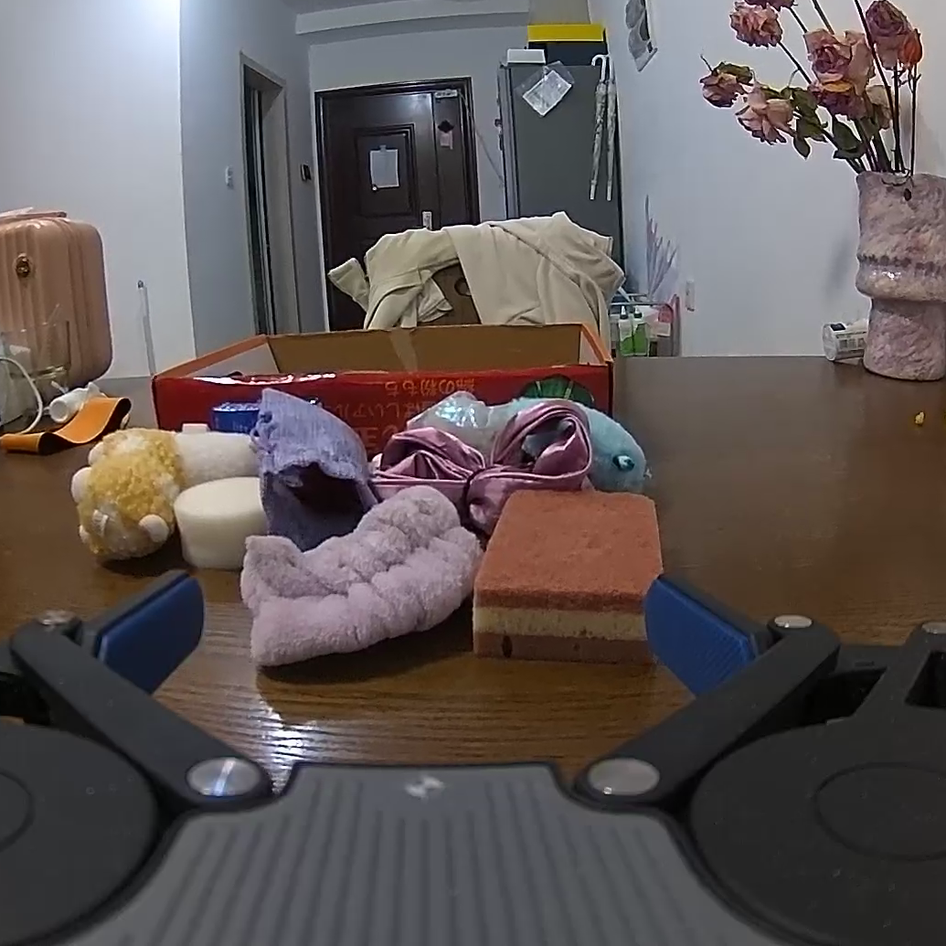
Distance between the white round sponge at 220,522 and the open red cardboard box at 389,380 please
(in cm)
16.3 centimetres.
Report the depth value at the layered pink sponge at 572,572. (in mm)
244 millimetres.
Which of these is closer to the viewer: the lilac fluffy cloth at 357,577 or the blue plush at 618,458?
The lilac fluffy cloth.
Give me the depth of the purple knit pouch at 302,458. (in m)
0.310 metres.
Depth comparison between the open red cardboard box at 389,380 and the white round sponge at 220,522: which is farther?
The open red cardboard box.
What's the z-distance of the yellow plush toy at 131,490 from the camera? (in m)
0.324 metres.
